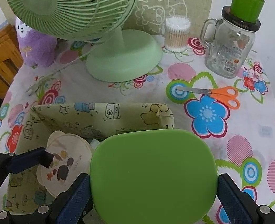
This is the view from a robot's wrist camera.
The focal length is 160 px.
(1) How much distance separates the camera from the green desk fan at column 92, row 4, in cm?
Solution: Depth: 14.2 centimeters.
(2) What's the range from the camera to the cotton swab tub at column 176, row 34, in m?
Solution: That's 0.305 meters.
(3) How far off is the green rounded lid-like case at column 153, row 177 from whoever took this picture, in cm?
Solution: I'd say 10.0 centimeters.
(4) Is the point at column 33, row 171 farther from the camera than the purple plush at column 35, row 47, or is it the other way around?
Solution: I'd go with the purple plush at column 35, row 47.
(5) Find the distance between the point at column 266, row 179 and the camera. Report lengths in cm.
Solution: Estimated at 19.1 centimeters.
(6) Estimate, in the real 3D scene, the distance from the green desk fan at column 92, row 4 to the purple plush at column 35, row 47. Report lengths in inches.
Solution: Close to 11.2 inches.
